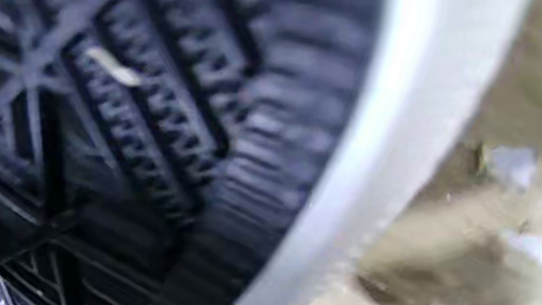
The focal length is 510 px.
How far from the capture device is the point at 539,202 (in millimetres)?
96

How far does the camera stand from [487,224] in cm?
10.6

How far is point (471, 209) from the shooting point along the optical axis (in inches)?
4.12

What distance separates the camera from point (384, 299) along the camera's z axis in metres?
0.148

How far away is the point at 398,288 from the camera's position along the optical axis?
14.0cm

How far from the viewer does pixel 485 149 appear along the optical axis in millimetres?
93
